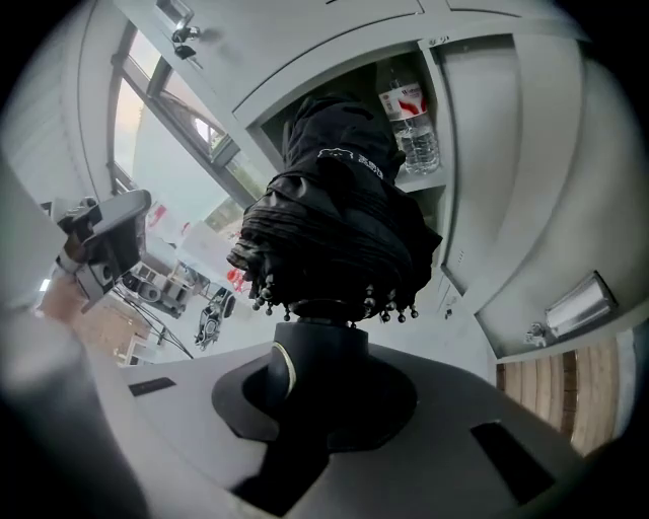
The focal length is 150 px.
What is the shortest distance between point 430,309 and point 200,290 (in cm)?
208.7

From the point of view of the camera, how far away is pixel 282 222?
0.088m

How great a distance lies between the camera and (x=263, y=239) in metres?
0.090

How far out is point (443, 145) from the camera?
7.26 inches

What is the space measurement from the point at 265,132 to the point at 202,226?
1.105 meters

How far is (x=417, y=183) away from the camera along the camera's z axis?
0.850 ft

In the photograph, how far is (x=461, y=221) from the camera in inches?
8.34

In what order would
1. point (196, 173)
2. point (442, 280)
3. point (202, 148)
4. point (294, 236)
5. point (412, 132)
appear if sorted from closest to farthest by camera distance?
point (294, 236), point (412, 132), point (442, 280), point (202, 148), point (196, 173)

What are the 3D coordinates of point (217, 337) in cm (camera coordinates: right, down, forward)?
(-118.8, 88.0, 139.1)

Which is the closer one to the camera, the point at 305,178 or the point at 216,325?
the point at 305,178

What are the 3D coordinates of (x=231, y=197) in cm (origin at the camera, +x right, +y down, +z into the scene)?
(-76.5, -50.4, 110.6)

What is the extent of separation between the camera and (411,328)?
735 mm

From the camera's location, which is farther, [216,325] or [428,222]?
[216,325]

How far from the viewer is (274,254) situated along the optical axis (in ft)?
0.290

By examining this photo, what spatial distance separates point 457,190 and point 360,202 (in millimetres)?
220

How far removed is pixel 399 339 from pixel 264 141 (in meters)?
0.976

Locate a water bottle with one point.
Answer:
[411, 128]

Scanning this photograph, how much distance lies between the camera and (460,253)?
25.0 cm
